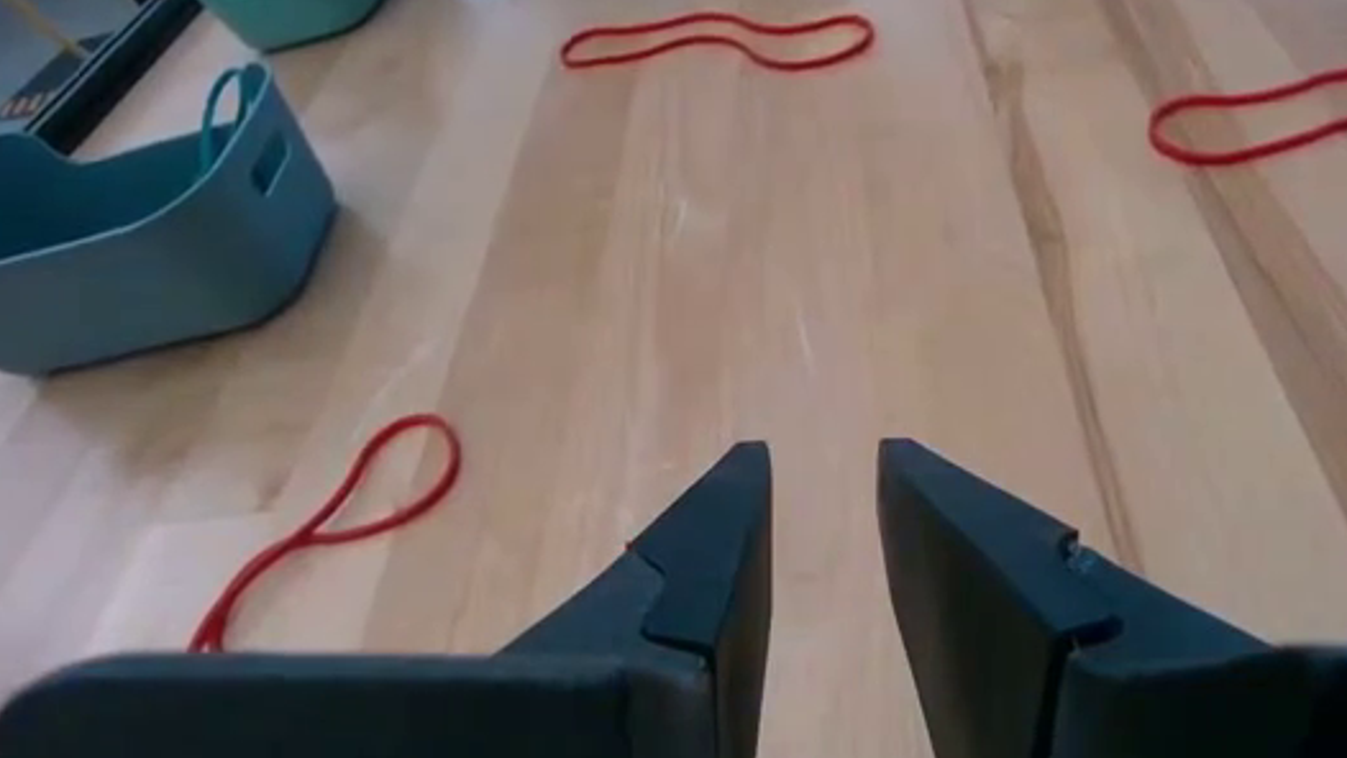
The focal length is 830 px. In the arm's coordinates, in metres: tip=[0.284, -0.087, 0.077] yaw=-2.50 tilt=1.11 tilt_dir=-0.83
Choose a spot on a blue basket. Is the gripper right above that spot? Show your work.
Blue basket: pixel (129, 254)
Spot straight below the gripper: (875, 715)
Gap right in the picture ~ -0.225 m
Gap up in the picture ~ 0.146 m
Picture right, in the arm's axes = (cos(yaw), sin(yaw)) = (cos(-2.50), sin(-2.50)) = (-0.801, -0.598)
Picture up, in the arm's axes = (-sin(yaw), cos(yaw)) = (0.598, -0.801)
Move = gap right * picture right + gap up * picture up = -0.225 * (-0.801, -0.598) + 0.146 * (0.598, -0.801) = (0.268, 0.018) m
New position = tip + move = (0.284, -0.087) + (0.268, 0.018) = (0.552, -0.069) m
Distance to move = sqrt(0.268**2 + 0.018**2) = 0.269 m
Lined up (within 0.02 m)? 0.269 >= 0.02, so no
